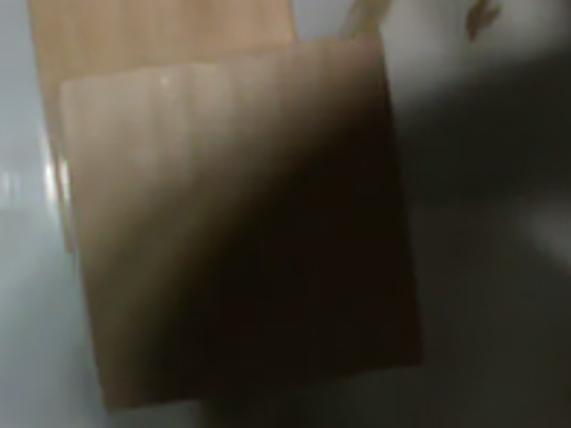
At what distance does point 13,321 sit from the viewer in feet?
0.922

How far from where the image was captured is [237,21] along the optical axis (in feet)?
0.794

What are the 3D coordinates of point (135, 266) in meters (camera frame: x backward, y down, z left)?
(-0.193, 0.008, 0.022)

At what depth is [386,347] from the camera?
0.198 m

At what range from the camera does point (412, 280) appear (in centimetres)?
19.9

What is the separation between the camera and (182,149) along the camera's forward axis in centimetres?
19.5

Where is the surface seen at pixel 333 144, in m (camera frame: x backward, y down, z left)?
(-0.199, -0.010, -0.007)

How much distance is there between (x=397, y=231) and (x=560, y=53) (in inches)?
4.81

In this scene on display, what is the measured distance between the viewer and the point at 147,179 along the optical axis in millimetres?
194

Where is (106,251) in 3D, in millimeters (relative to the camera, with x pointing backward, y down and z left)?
(-193, 5, 26)

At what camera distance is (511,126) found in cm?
30.4

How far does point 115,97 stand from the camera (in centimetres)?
19.5

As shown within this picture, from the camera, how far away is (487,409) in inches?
11.80
